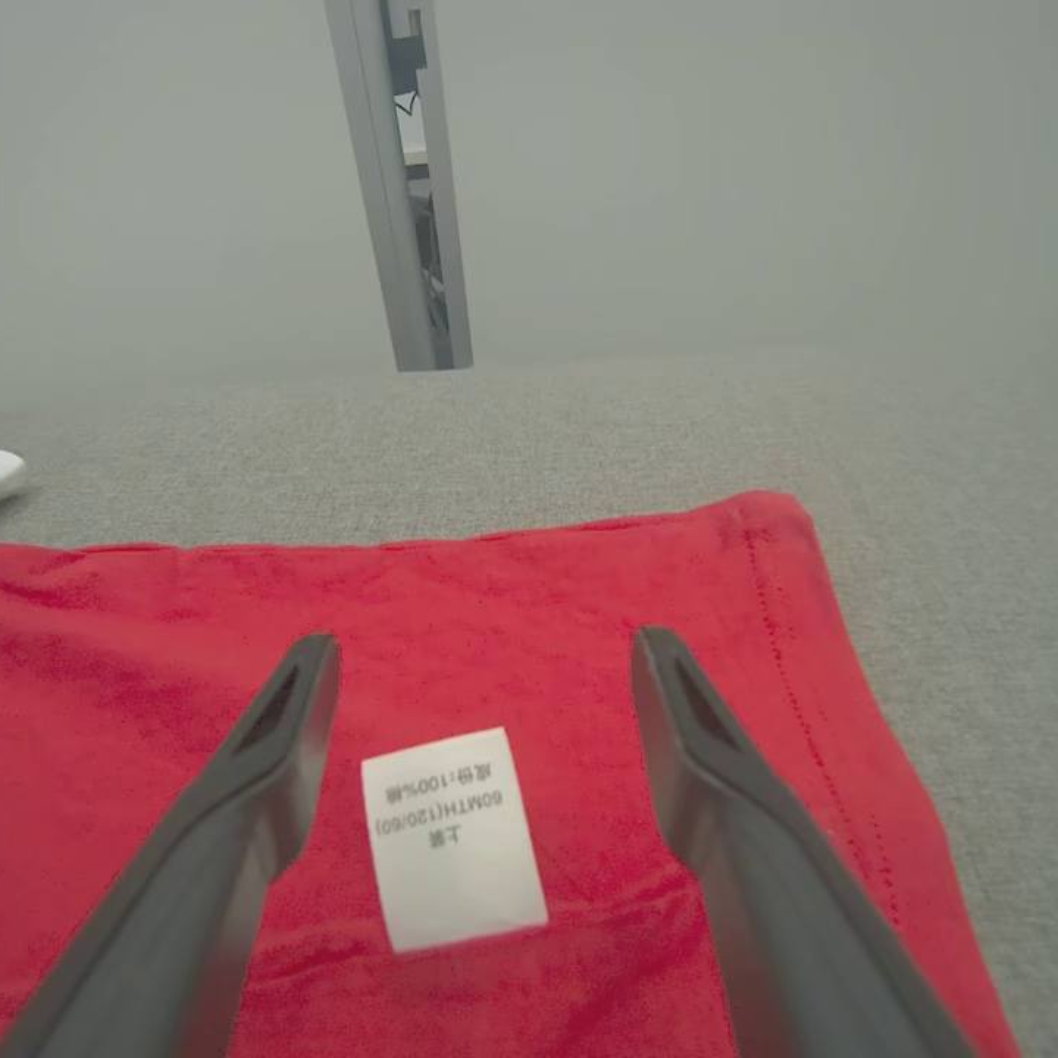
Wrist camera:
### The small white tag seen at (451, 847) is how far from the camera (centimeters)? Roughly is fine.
11 cm

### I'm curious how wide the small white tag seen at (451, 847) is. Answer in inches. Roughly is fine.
1 in

